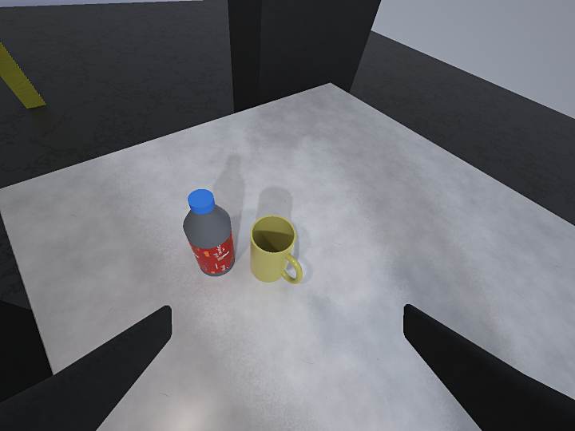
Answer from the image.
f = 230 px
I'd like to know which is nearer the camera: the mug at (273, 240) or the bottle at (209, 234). bottle
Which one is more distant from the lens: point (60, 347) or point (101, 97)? point (101, 97)
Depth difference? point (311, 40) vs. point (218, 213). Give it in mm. 779
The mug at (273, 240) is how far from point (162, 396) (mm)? 263
